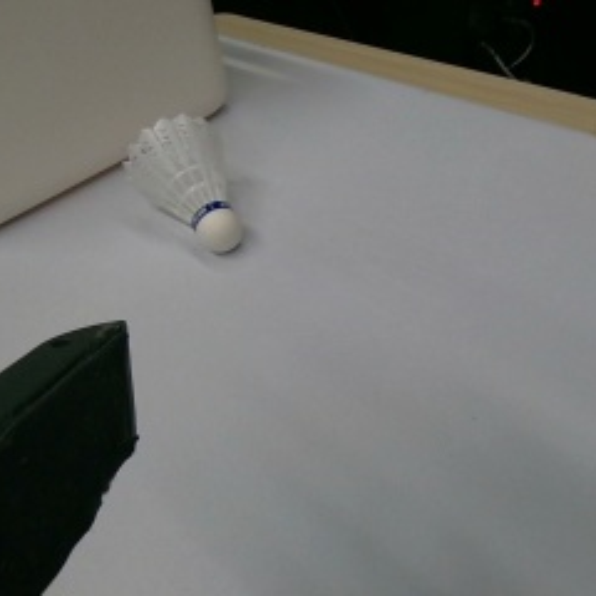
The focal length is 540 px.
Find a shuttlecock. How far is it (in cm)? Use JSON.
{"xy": [189, 187], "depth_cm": 30.8}
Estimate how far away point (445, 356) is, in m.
0.24
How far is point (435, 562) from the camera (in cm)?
18.1
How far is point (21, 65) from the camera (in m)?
0.31
